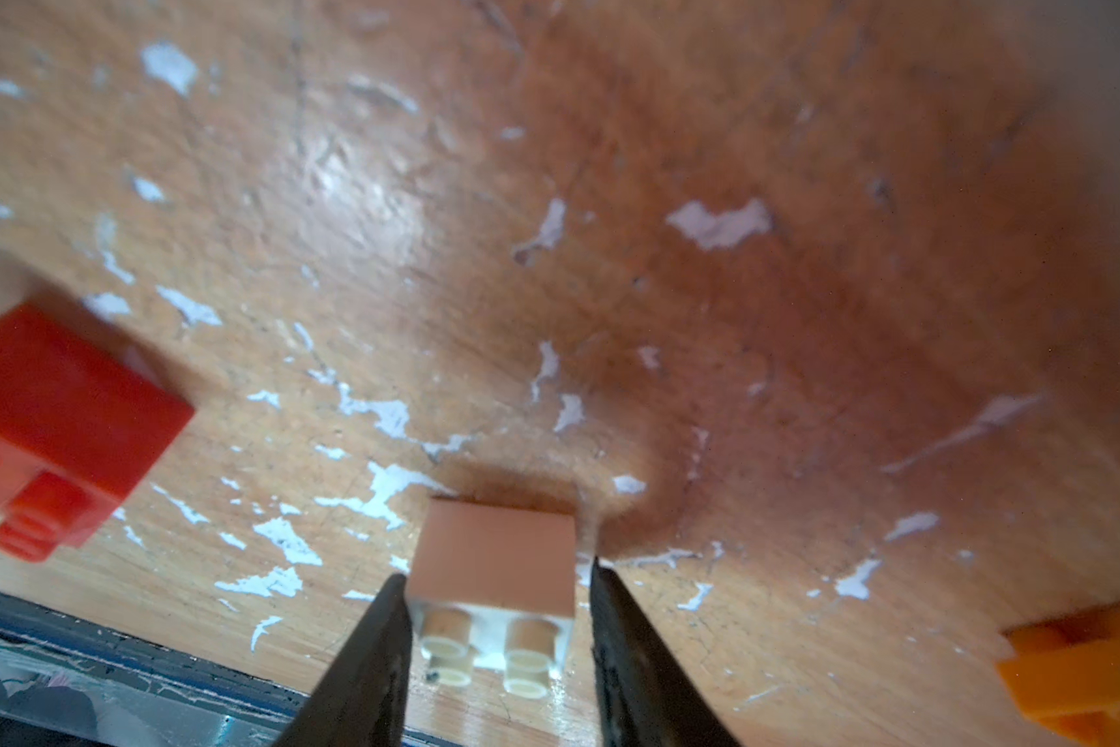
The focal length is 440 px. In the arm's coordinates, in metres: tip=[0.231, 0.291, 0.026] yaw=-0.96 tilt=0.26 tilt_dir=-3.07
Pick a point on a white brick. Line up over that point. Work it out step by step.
White brick: at (493, 553)
Where the gripper would land: (504, 595)
Gap right in the image ~ -0.003 m
Gap up in the image ~ 0.017 m
Image right, in the arm's axes = (cos(yaw), sin(yaw)) = (cos(-0.96), sin(-0.96)) = (0.574, -0.819)
Image up, in the arm's axes = (-sin(yaw), cos(yaw)) = (0.819, 0.574)
Move = gap right * image right + gap up * image up = -0.003 * (0.574, -0.819) + 0.017 * (0.819, 0.574) = (0.012, 0.012) m
Target = tip + move = (0.231, 0.291) + (0.012, 0.012) = (0.243, 0.303) m
Length of the move = sqrt(0.012**2 + 0.012**2) = 0.017 m
Lined up already (within 0.02 m)? 0.017 < 0.02, so yes
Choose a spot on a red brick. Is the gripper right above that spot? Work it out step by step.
Red brick: at (36, 412)
Where the gripper would land: (504, 595)
Gap right in the image ~ -0.075 m
Gap up in the image ~ 0.048 m
Image right, in the arm's axes = (cos(yaw), sin(yaw)) = (cos(-0.96), sin(-0.96)) = (0.574, -0.819)
Image up, in the arm's axes = (-sin(yaw), cos(yaw)) = (0.819, 0.574)
Move = gap right * image right + gap up * image up = -0.075 * (0.574, -0.819) + 0.048 * (0.819, 0.574) = (-0.004, 0.089) m
Target = tip + move = (0.231, 0.291) + (-0.004, 0.089) = (0.227, 0.380) m
Length of the move = sqrt((-0.004)**2 + 0.089**2) = 0.089 m
Lined up (within 0.02 m)? 0.089 >= 0.02, so no
